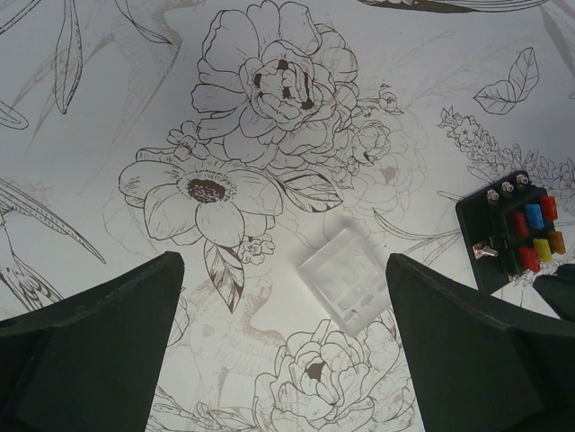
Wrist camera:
| gripper lateral delta to the red fuse at <548, 202> | 21cm right |
| the yellow fuse at <542, 245> depth estimate | 27cm |
| estimated depth of the red fuse at <548, 202> | 27cm |
| the yellow fuse at <542, 245> left/right from fingers | 20cm right |
